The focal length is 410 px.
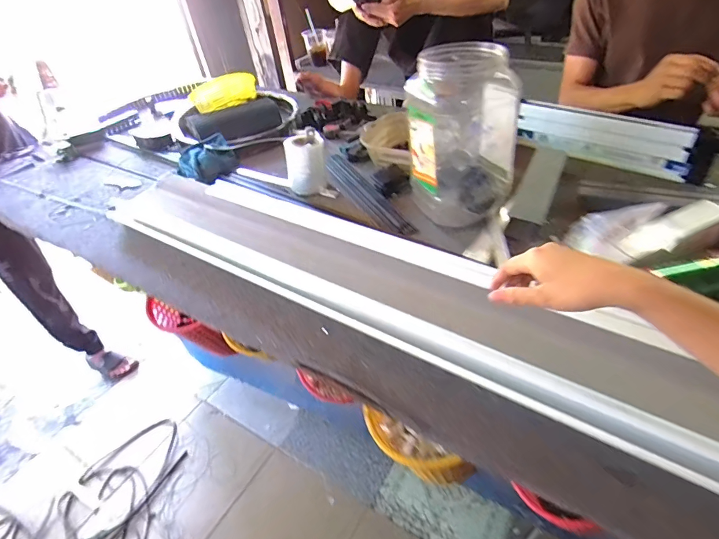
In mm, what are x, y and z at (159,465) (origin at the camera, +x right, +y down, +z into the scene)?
(-821, 811, 1730)

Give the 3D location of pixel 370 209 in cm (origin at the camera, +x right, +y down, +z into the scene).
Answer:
(2.4, -12.6, 85.8)

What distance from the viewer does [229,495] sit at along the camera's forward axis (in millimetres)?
1583

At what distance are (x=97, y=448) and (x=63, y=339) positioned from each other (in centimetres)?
53.0

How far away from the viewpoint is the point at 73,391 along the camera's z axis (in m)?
2.107

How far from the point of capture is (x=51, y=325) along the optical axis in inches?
74.22

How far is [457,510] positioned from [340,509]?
421 millimetres

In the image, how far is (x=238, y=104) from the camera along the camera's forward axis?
1.259 meters

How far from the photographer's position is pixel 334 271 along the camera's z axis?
728 mm

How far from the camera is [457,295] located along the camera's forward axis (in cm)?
59.6

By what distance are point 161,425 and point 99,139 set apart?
4.043ft

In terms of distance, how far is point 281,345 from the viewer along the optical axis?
623mm

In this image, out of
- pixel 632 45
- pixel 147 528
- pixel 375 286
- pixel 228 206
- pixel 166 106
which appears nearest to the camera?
pixel 375 286

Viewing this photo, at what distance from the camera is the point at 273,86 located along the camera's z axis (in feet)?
8.667

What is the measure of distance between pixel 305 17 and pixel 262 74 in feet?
2.066

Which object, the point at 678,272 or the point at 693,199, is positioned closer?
the point at 678,272

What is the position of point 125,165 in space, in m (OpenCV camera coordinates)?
(-0.640, -0.286, 1.156)

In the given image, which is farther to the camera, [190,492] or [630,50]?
[190,492]

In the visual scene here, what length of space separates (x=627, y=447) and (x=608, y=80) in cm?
101.1

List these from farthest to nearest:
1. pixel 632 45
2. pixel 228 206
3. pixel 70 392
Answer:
pixel 70 392
pixel 632 45
pixel 228 206

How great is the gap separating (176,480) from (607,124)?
6.211 feet

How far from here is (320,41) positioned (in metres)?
2.155

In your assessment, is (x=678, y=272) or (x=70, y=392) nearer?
(x=678, y=272)
